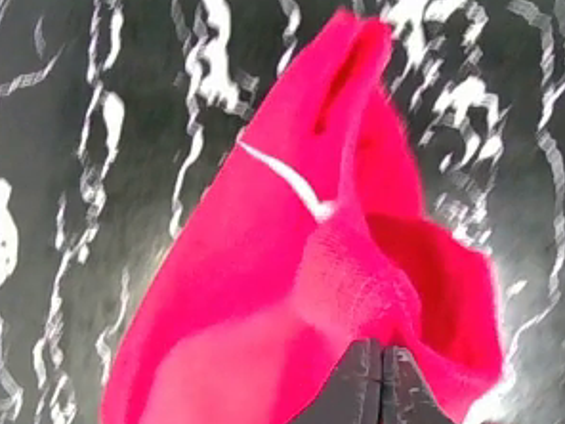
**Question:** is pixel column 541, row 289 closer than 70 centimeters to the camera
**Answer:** yes

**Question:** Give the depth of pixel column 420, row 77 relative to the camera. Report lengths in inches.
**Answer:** Depth: 15.0 inches.

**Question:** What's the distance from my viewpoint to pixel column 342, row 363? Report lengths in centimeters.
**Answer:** Looks like 12.9 centimeters.

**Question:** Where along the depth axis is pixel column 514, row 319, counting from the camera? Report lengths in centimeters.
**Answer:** About 37.6 centimeters.

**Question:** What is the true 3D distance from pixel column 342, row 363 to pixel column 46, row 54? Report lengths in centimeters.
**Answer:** Looks like 32.2 centimeters.

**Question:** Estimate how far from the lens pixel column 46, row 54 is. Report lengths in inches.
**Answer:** It's 15.9 inches away.

